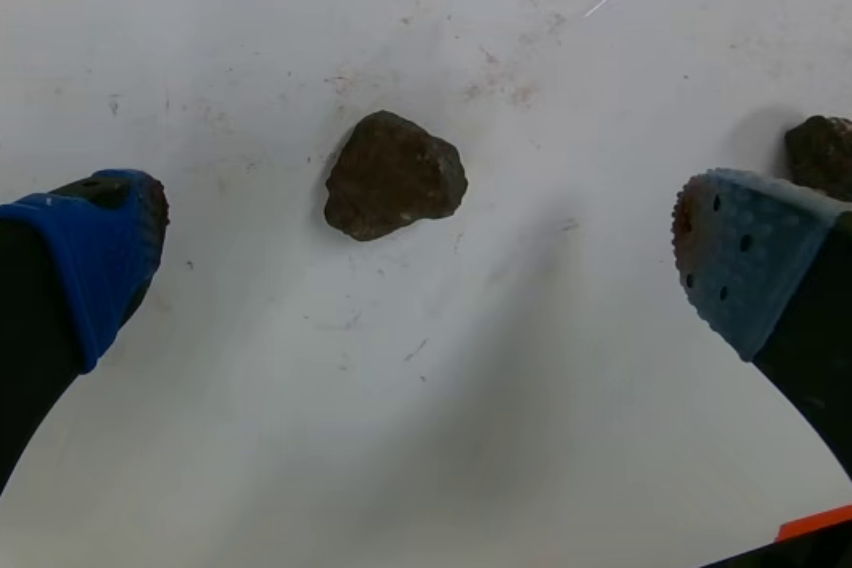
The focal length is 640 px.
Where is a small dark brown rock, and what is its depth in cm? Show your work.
Location: (393, 174)
Opposite edges: (335, 156), (453, 215)
Size in the image = √((453 − 335)² + (215 − 156)²) = 132 px
Real size ≈ 2.6 cm
Depth = focal length × real size ÷ size in the image = 640 × 2.6 ÷ 132 = 12.6 cm
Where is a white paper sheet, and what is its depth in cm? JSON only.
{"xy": [330, 448], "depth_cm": 15.9}
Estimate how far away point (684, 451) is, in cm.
19.0
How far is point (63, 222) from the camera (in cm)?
8.6
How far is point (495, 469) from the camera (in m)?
0.174
